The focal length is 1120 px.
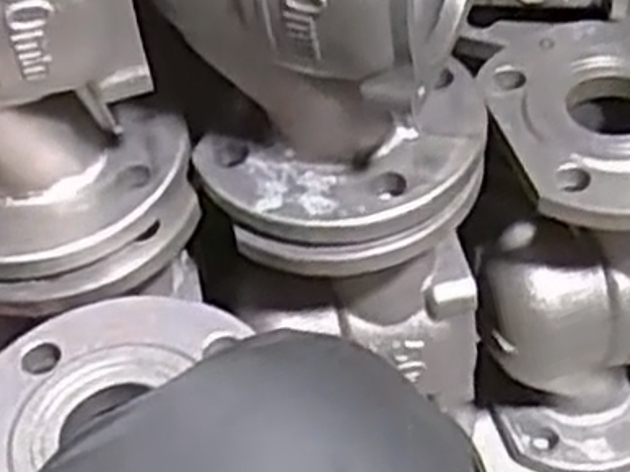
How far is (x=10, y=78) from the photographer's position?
0.500 m

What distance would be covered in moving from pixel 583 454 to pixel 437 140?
0.296 m

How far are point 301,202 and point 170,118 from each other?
0.100 meters

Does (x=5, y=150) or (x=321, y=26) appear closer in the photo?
(x=321, y=26)

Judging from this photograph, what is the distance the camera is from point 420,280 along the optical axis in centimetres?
63.4

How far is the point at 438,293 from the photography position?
2.095 feet

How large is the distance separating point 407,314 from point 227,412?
358 millimetres

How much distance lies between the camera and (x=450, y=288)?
64.0 centimetres

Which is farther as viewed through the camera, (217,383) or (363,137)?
(363,137)

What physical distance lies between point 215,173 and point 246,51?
0.087 meters

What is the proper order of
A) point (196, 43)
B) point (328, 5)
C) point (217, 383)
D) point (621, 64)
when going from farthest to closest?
point (621, 64)
point (196, 43)
point (328, 5)
point (217, 383)

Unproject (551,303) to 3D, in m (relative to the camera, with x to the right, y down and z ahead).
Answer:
(0.139, 0.040, 0.655)

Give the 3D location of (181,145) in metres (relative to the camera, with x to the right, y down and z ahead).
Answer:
(-0.071, -0.048, 0.593)

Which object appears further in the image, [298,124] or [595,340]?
[595,340]

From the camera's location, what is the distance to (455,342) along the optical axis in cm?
67.0

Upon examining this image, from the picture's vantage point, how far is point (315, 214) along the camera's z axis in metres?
0.551

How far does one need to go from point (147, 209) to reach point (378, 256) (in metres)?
0.121

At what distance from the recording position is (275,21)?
482mm

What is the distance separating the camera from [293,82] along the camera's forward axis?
532 millimetres

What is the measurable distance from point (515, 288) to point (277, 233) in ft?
0.557

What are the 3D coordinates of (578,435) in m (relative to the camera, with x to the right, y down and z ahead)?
(0.182, 0.137, 0.766)

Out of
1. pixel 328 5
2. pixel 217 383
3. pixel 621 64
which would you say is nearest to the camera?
pixel 217 383

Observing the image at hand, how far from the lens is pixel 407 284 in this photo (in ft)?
2.082
